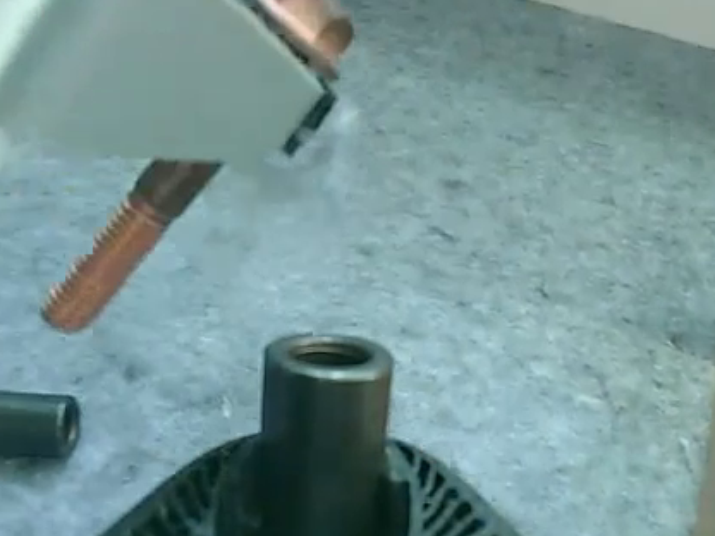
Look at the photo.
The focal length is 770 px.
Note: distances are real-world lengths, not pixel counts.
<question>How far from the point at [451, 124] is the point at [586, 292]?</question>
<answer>10.8 centimeters</answer>
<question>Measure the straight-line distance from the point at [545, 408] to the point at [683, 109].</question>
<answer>19.7 centimeters</answer>
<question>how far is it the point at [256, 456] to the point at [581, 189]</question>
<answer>24.5 centimeters</answer>
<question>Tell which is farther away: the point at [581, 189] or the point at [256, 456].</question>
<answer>the point at [581, 189]</answer>
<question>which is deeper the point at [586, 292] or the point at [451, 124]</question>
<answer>the point at [451, 124]</answer>
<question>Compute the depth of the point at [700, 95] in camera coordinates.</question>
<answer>37.8 centimeters</answer>
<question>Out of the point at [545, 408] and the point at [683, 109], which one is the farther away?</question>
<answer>the point at [683, 109]</answer>
